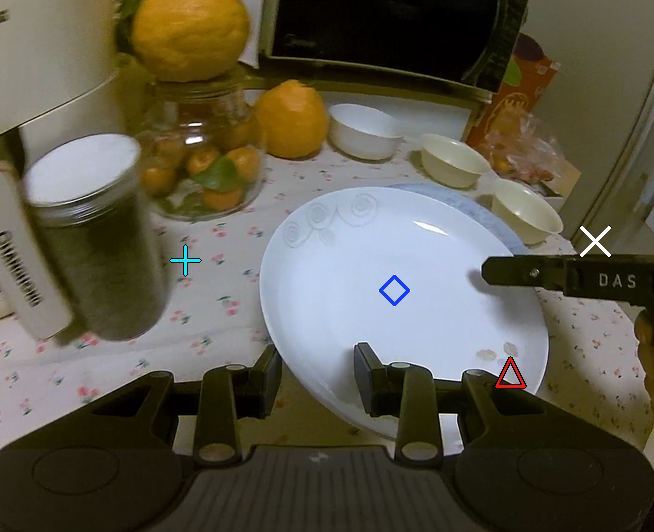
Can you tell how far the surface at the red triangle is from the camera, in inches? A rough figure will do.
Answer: 7
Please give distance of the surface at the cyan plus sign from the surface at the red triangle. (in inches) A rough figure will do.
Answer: 10
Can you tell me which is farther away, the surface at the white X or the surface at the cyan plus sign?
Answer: surface at the white X
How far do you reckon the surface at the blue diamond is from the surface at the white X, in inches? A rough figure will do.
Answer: 39
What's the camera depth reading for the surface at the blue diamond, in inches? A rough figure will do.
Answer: 8
